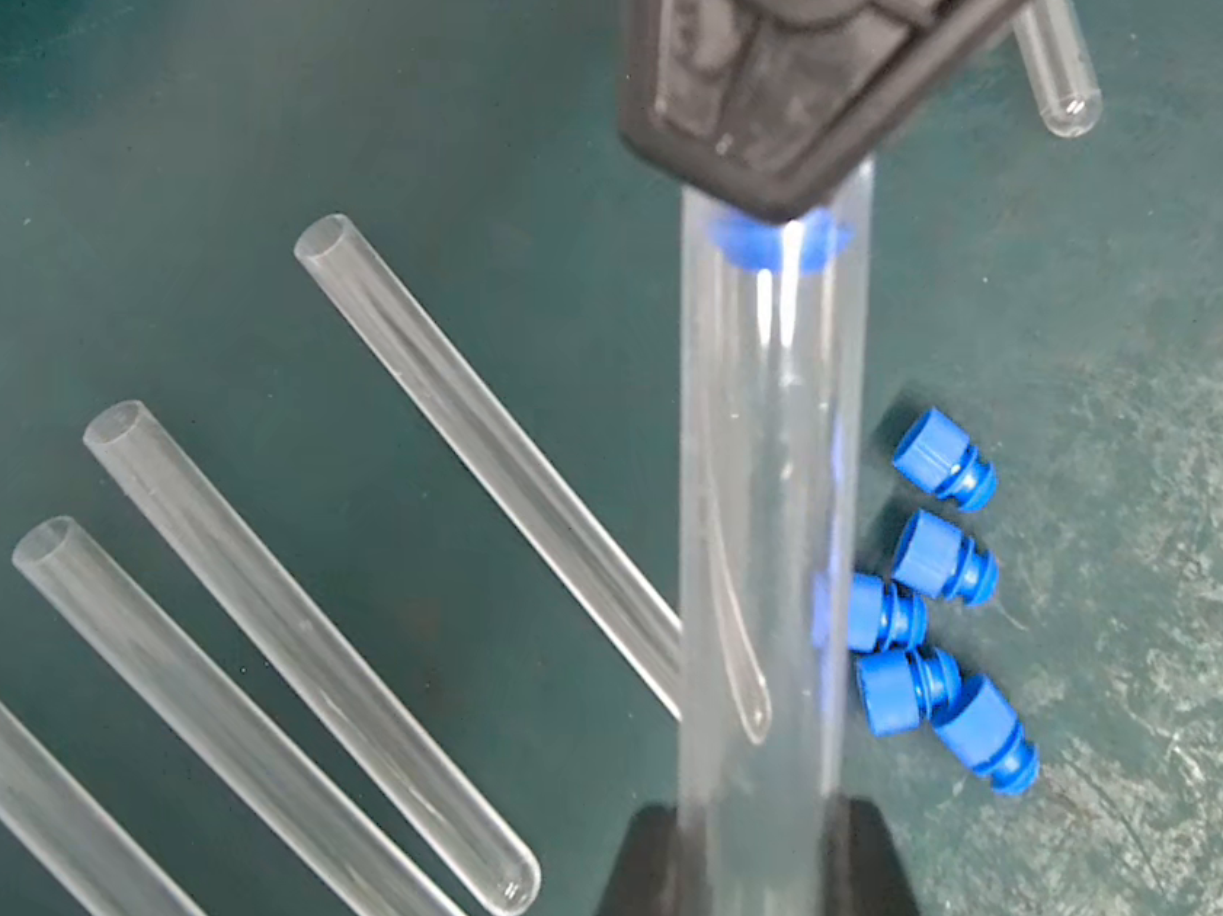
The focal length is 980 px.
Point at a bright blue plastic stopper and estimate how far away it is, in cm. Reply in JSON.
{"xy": [985, 734], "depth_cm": 20.0}
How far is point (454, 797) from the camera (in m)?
0.224
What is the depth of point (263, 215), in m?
0.249
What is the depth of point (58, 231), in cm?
25.6
